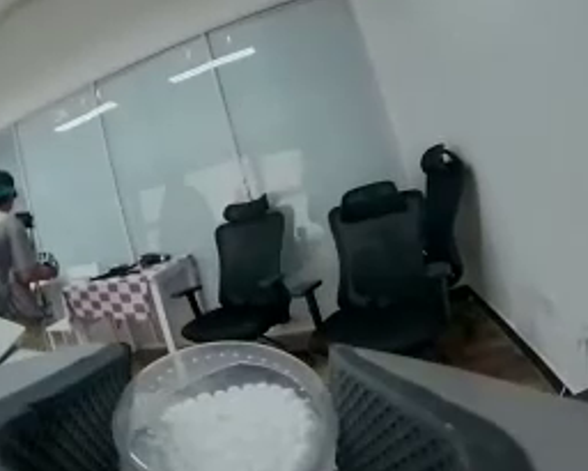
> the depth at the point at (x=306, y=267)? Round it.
It's roughly 274 cm from the lens.
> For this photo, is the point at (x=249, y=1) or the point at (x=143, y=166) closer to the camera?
The point at (x=249, y=1) is closer.
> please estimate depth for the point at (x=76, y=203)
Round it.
Around 294 cm.
